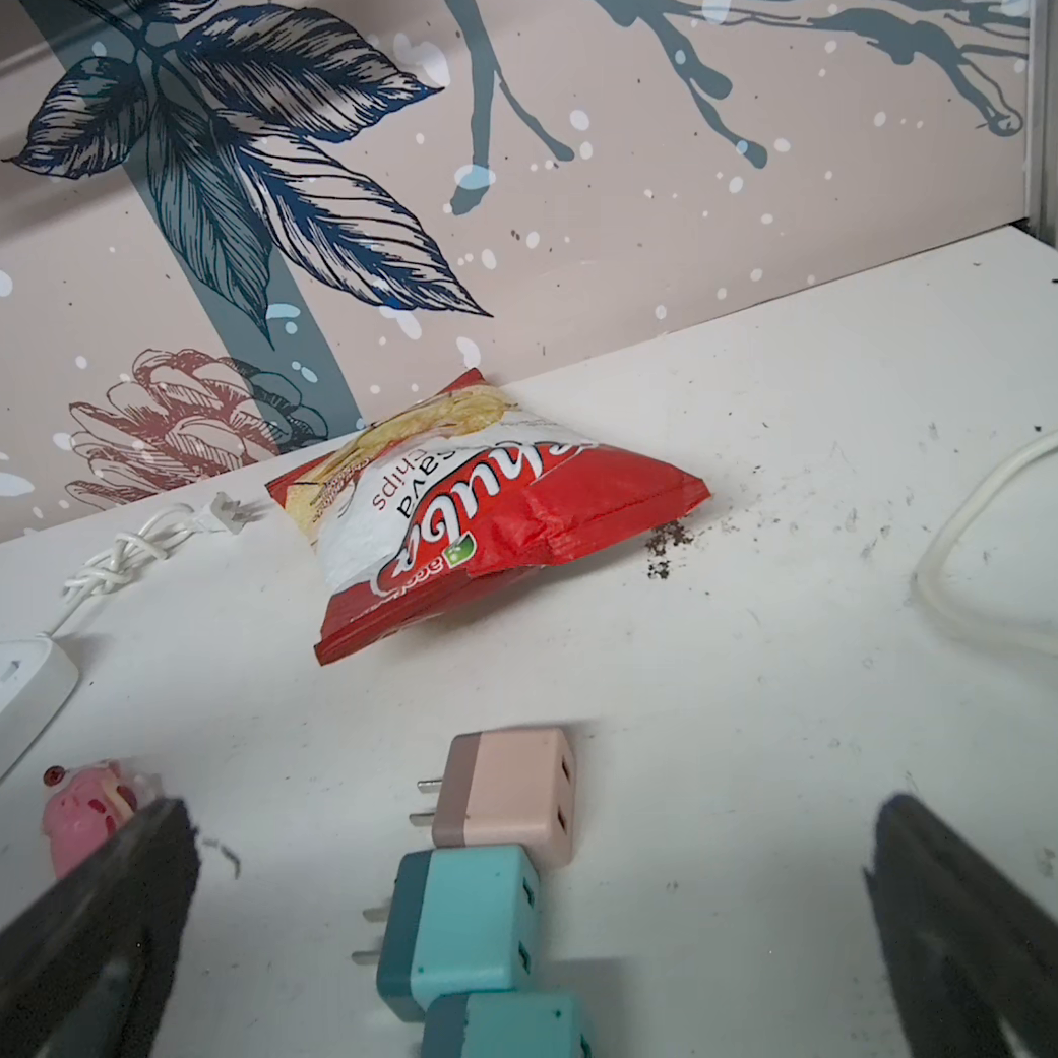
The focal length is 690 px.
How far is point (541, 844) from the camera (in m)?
0.231
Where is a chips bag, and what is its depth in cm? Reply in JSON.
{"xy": [464, 496], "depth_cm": 34.3}
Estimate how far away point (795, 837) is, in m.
0.227
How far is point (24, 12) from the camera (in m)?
0.476
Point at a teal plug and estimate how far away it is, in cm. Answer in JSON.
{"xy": [485, 1013], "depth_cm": 19.3}
